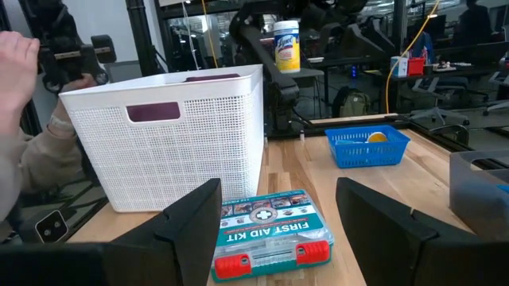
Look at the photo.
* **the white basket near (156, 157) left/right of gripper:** left
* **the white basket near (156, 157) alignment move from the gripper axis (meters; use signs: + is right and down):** [-0.18, 0.11]
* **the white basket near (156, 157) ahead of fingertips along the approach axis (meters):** 0.28
